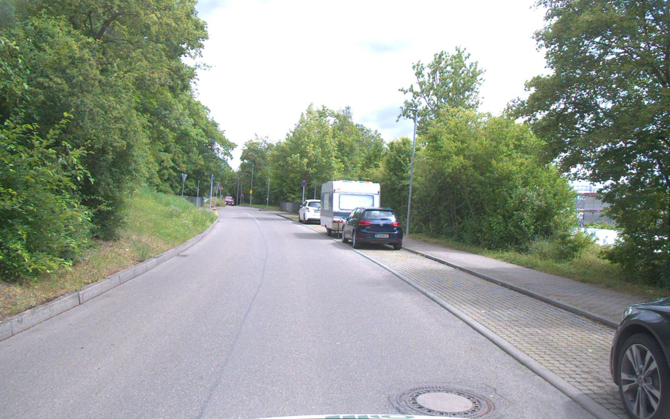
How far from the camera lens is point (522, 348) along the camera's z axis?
6224 millimetres

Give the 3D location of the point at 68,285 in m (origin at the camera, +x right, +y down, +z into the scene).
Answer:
(-4.16, 1.16, 8.61)

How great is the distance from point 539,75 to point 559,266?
4.66 m

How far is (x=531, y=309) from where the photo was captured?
29.1 ft

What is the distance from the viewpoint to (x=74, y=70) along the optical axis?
29.9ft

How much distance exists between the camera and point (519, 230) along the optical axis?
1846 cm

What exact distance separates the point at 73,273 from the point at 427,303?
5.97 metres

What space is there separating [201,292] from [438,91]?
183 ft

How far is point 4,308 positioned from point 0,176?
75.4 inches

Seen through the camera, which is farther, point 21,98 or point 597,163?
point 597,163

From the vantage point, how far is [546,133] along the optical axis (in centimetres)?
1358

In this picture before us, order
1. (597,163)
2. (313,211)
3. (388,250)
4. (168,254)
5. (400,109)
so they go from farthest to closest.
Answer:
1. (400,109)
2. (313,211)
3. (388,250)
4. (168,254)
5. (597,163)

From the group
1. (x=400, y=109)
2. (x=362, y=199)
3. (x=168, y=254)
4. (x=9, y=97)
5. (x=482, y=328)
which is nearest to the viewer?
(x=482, y=328)

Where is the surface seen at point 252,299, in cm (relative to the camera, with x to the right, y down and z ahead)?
(-148, 150, 950)

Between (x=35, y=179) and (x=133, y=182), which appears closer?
(x=35, y=179)

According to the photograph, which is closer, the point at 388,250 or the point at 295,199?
the point at 388,250

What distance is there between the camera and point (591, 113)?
11.8m

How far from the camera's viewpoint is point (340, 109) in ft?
226

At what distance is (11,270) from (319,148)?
3651 centimetres

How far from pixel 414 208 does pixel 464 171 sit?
815 centimetres

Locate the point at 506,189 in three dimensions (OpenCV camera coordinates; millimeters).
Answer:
(5587, -548, 18908)

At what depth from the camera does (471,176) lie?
22303mm

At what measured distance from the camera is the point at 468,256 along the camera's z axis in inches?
701
